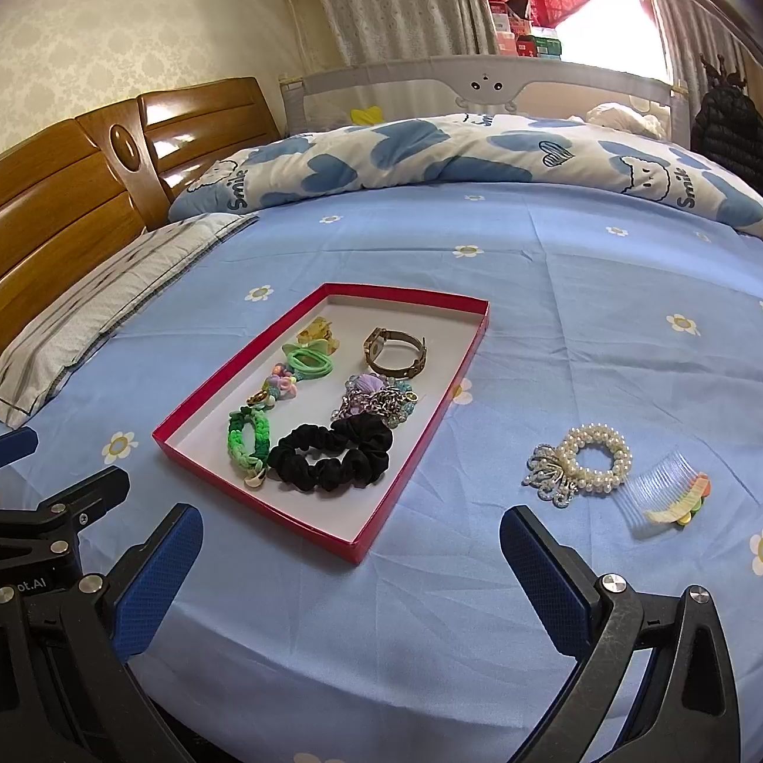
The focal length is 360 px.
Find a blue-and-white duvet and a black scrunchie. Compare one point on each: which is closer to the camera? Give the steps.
Blue-and-white duvet: at (459, 147), depth ≈ 70.5 cm
Black scrunchie: at (368, 435), depth ≈ 25.0 cm
Compare the depths: 25.0 < 70.5
Closer: black scrunchie
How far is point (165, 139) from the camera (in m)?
0.91
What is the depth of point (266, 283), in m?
0.54
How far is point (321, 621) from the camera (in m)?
0.18
